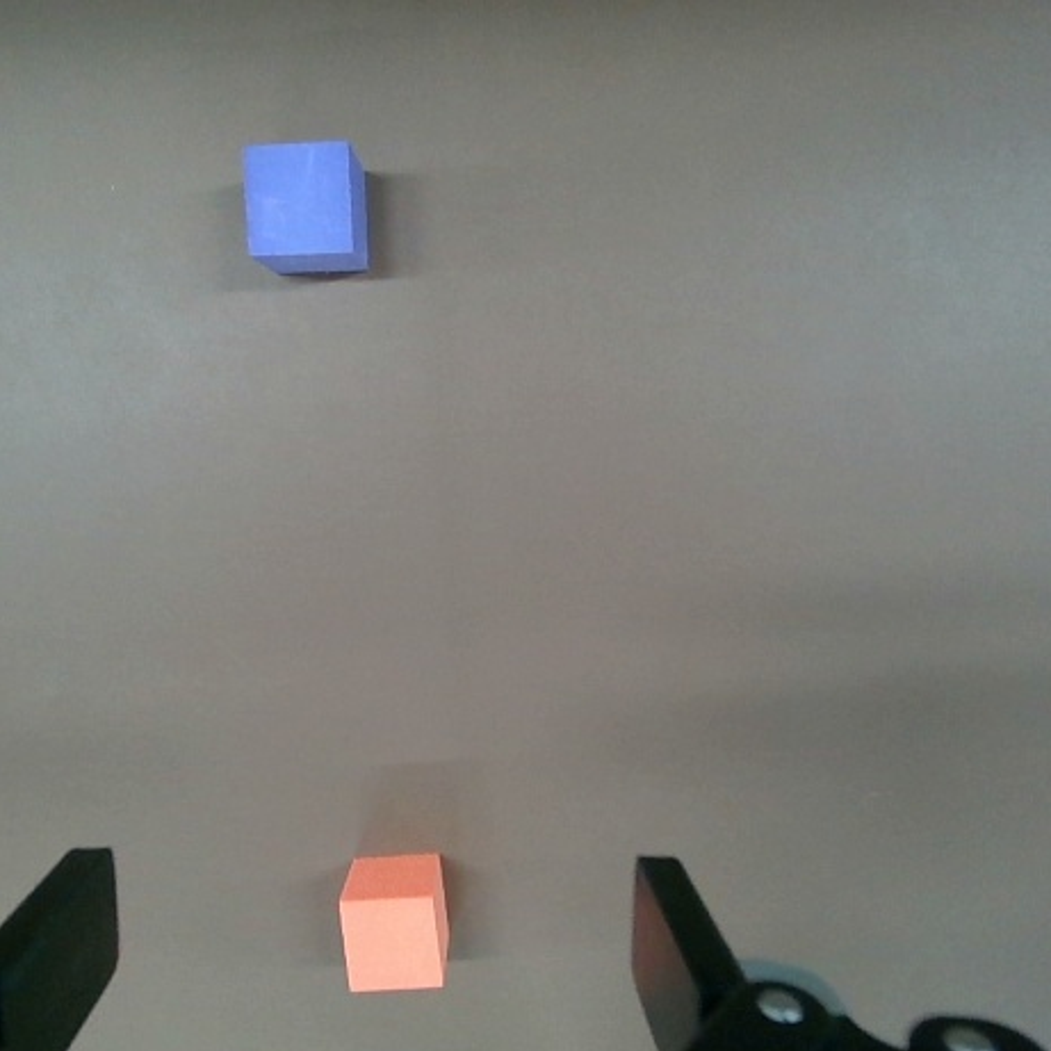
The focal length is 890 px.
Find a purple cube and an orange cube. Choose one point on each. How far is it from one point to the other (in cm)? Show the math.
Purple cube: pixel (304, 206), depth ~ 48.8 cm
Orange cube: pixel (393, 924), depth ~ 55.5 cm
Gap across the image ~ 43.0 cm
Depth gap = 55.5 - 48.8 = 6.7 cm
Straight-line distance = sqrt(gap across the image**2 + depth gap**2) = sqrt(43.0**2 + 6.7**2) = 43.5 cm
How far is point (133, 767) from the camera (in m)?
0.611
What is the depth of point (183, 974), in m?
0.634
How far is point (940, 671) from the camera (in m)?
0.569
